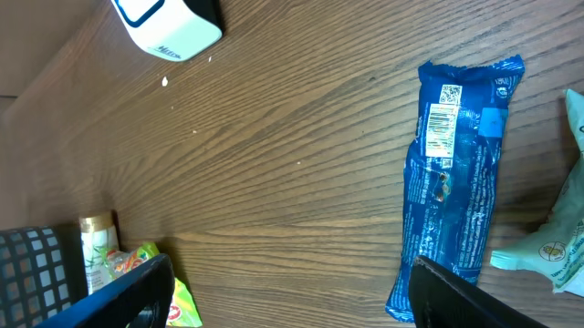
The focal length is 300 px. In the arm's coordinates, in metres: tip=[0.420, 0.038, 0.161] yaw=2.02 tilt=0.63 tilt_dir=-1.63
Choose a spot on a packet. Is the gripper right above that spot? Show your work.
Packet: at (451, 167)
Spot straight below the gripper: (399, 186)
Gap right in the image ~ 0.035 m
Gap up in the image ~ 0.019 m
Image right, in the arm's axes = (cos(yaw), sin(yaw)) = (cos(2.02), sin(2.02)) = (-0.434, 0.901)
Image up, in the arm's axes = (-sin(yaw), cos(yaw)) = (-0.901, -0.434)
Move = gap right * image right + gap up * image up = 0.035 * (-0.434, 0.901) + 0.019 * (-0.901, -0.434) = (-0.032, 0.023) m
Target = tip + move = (0.420, 0.038) + (-0.032, 0.023) = (0.388, 0.061) m
Distance to move = sqrt((-0.032)**2 + 0.023**2) = 0.039 m
Lined up (within 0.02 m)? 0.039 >= 0.02, so no
